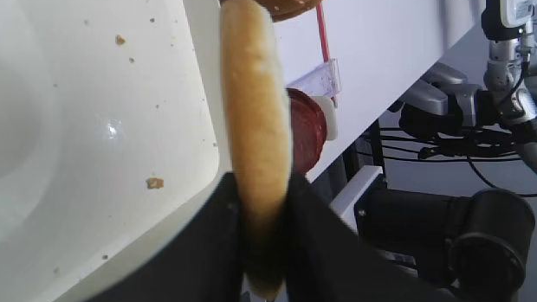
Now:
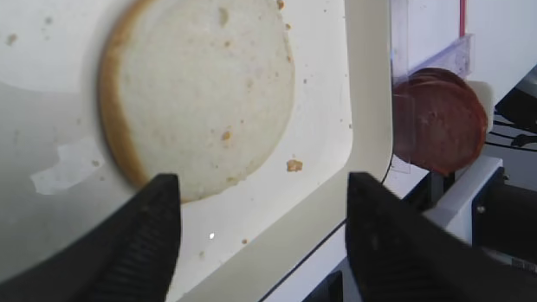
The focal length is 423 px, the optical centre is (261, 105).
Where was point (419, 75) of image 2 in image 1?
hidden
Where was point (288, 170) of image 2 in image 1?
[149, 187]
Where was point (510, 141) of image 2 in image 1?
[416, 155]
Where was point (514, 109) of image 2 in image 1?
[415, 125]
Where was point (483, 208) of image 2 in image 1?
[364, 212]
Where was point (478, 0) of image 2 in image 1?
[338, 30]
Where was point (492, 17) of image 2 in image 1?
[356, 44]
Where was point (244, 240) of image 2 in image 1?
[105, 256]
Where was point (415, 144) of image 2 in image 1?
hidden
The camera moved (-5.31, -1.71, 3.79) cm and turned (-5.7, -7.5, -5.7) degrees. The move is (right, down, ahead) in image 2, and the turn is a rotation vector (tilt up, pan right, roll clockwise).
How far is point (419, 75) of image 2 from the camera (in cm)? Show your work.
Same point in image 1: hidden, so can't triangulate
Estimated depth ≈ 28.9 cm
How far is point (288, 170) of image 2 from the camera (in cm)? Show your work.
Same point in image 1: (149, 187)
Lens distortion: small
With the camera's turn undone = (149, 187) rotated by (5.7, 7.5, 5.7) degrees = (202, 134)
Parallax in x = 202 − 288 = -86 px
Pixels from centre = 202 − 261 = -59 px
Depth = (focal length × move right − pixels from centre × move ahead) / parallax = (423 × (-5.31) − (-59) × 3.79) / (-86) = (-2246.13 − (-223.61)) / (-86) = -2022.52 / (-86) = 23.5 cm
